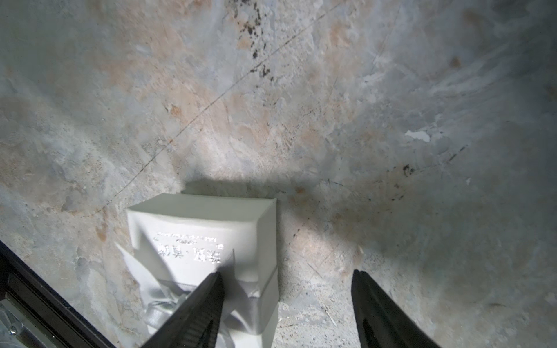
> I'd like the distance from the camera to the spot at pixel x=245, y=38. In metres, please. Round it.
0.11 m
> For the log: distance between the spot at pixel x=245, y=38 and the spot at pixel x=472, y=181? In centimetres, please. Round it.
14 cm
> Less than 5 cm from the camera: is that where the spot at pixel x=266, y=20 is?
nope
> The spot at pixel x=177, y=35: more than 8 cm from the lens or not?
yep
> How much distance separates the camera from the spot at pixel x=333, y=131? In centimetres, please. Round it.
11 cm
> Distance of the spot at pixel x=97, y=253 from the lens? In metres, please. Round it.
0.16 m
